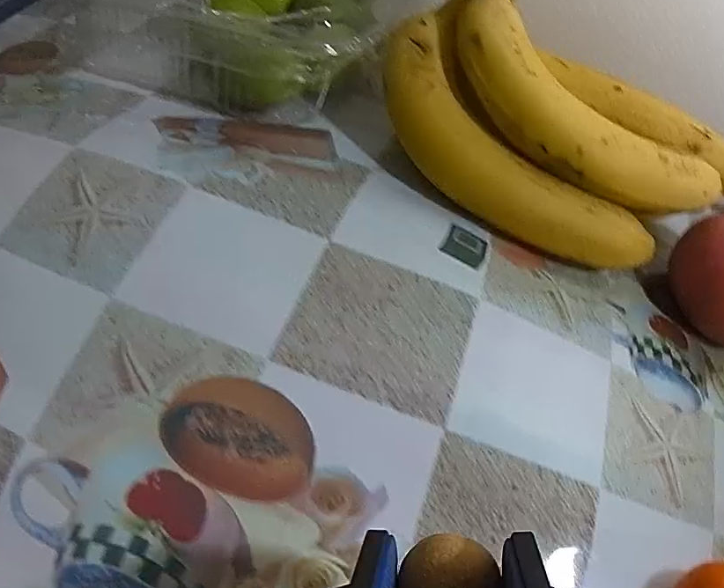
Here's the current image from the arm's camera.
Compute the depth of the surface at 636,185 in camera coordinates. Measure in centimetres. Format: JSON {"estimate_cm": 22.5}
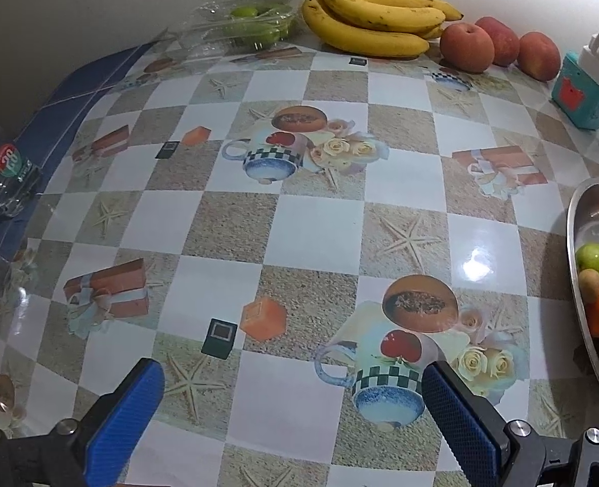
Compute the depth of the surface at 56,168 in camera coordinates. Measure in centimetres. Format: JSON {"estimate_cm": 31.0}
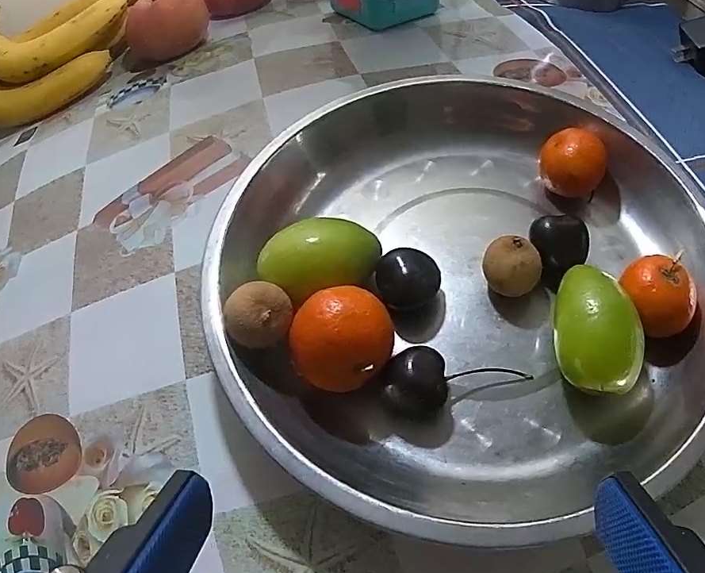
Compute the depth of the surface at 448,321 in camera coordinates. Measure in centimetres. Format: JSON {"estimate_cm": 20.4}
